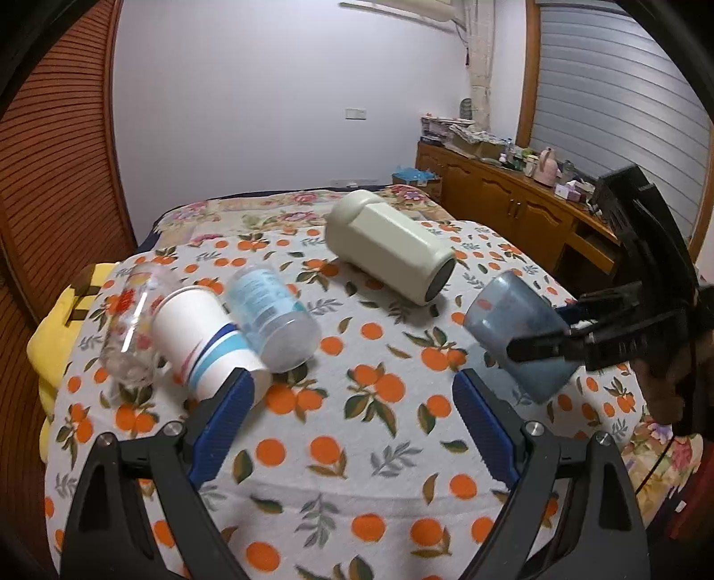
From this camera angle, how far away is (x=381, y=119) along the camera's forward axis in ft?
6.240

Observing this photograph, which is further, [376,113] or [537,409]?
[376,113]

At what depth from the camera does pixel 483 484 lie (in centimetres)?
14.3

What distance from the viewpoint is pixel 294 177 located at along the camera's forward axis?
6.564 feet

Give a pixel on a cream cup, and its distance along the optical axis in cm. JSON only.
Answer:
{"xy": [388, 246], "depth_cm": 26.6}

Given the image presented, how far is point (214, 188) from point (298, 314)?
211.0cm

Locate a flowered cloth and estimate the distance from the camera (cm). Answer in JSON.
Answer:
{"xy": [290, 210], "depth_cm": 115.6}

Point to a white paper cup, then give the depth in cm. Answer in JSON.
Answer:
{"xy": [201, 344], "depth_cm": 15.4}

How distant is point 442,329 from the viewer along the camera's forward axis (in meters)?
0.266

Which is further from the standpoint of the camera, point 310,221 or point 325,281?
point 310,221

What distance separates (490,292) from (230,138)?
210.5 centimetres

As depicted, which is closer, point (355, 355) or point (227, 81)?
point (355, 355)

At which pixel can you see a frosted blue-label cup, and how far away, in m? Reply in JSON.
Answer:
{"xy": [272, 312], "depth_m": 0.189}

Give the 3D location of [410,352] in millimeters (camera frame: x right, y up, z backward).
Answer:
(49, -51, -240)

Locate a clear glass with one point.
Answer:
(134, 321)

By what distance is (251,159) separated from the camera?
1784 millimetres

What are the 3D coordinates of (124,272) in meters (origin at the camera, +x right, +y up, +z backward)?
(-0.334, 0.034, -0.292)

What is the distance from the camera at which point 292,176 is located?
6.555ft

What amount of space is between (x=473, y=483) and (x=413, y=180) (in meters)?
2.006

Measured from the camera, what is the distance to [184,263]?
12.57 inches

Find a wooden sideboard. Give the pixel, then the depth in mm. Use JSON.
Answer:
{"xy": [513, 196], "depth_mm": 1330}

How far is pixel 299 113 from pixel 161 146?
1.086 meters

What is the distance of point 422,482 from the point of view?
14.8 centimetres
